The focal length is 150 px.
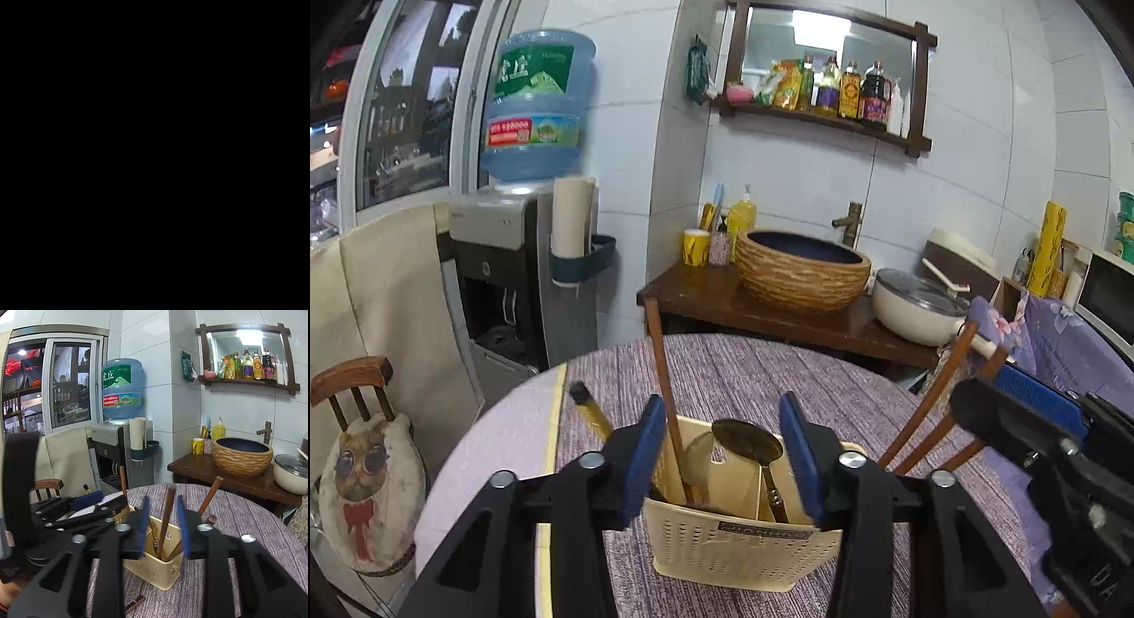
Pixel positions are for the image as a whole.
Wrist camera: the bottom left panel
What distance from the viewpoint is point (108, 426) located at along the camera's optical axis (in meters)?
0.79

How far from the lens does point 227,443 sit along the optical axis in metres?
0.86

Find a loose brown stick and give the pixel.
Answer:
[134, 604]

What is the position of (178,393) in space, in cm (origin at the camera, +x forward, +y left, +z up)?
(80.4, -14.4, 43.0)

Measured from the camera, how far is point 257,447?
0.75 meters

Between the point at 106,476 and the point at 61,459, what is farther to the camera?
the point at 106,476

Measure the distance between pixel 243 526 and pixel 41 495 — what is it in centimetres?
102.7

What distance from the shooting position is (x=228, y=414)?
931 millimetres

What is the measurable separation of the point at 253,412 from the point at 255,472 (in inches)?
19.19

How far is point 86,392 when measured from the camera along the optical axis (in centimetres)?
90.9

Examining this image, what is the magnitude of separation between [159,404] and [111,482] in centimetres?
62.3

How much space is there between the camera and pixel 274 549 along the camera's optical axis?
0.25m

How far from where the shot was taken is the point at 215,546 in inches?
2.46

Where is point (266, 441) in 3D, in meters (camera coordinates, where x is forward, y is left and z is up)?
(0.735, -0.724, 0.146)

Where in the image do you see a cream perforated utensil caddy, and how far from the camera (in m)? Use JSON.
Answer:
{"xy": [155, 568], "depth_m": 0.185}

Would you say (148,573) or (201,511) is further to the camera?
(148,573)

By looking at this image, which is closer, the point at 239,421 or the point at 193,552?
the point at 193,552

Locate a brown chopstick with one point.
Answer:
(166,518)

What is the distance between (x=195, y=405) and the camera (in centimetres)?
98.9

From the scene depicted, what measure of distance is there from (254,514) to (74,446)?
3.446 feet
